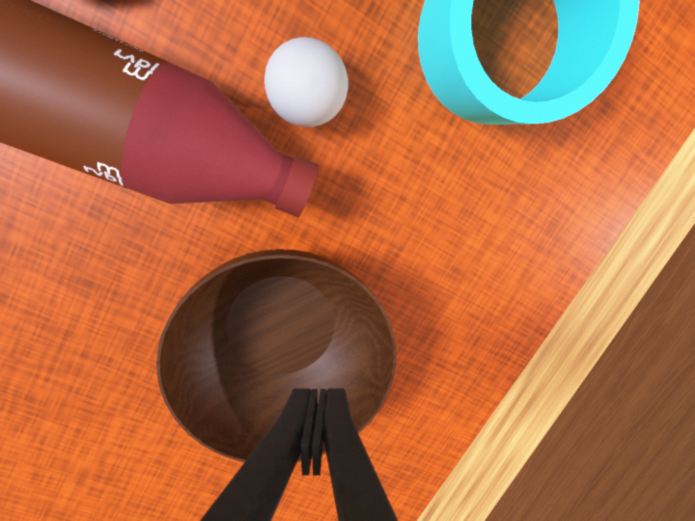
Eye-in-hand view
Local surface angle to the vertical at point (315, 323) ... 90°
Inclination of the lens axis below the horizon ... 71°
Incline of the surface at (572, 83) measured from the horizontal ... 90°
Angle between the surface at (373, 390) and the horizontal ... 80°
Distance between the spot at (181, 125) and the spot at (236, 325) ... 132 mm
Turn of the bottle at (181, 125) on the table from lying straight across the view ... 23°
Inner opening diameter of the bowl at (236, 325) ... 122 mm
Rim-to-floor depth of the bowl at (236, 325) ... 50 mm
